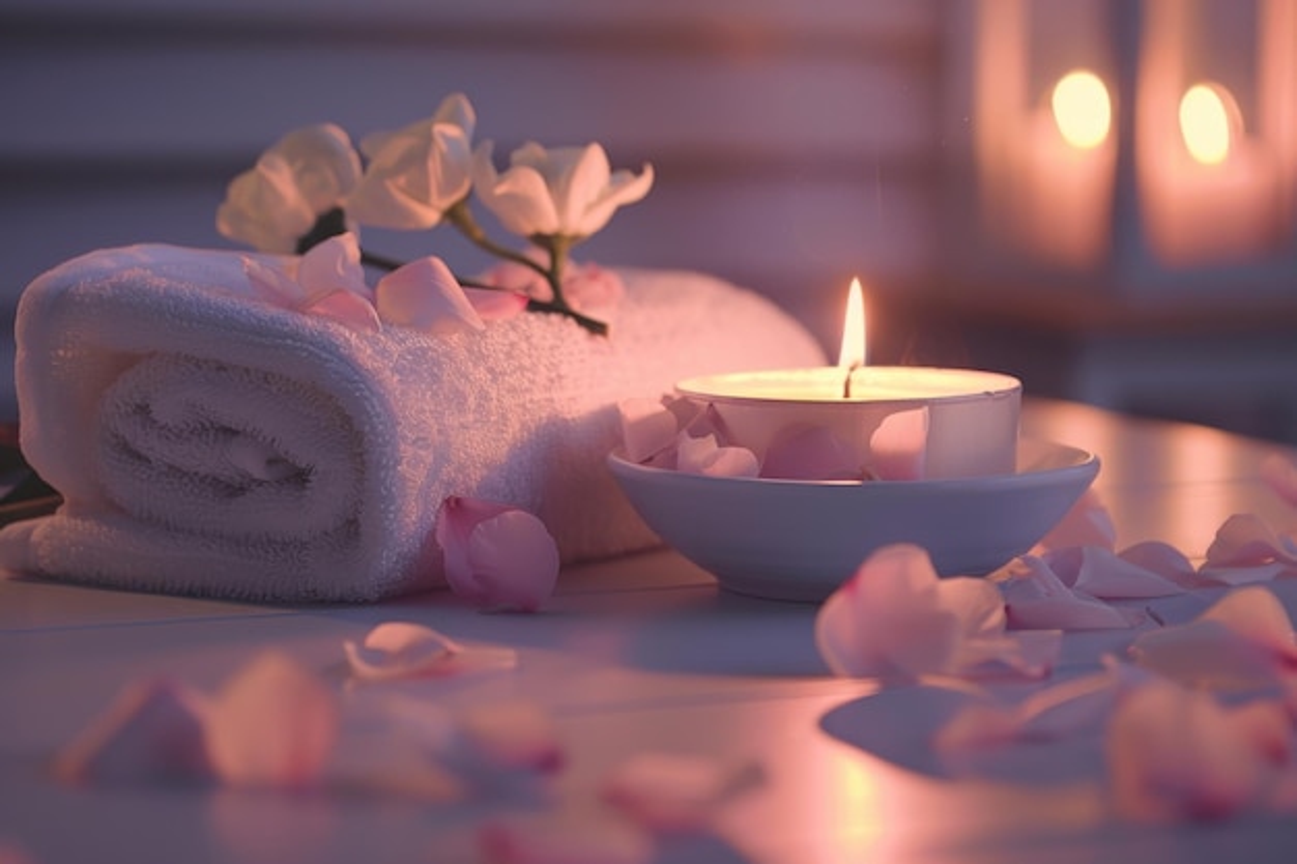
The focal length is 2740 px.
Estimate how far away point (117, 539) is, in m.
0.662
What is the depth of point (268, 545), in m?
0.650
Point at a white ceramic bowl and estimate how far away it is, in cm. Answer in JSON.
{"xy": [852, 521], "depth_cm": 60.9}
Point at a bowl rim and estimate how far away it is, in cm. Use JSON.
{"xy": [925, 483], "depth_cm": 60.7}
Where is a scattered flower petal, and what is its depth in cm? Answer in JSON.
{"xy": [918, 622], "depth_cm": 55.9}
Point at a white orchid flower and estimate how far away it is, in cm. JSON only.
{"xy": [556, 189], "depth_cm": 71.9}
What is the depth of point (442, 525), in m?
0.639
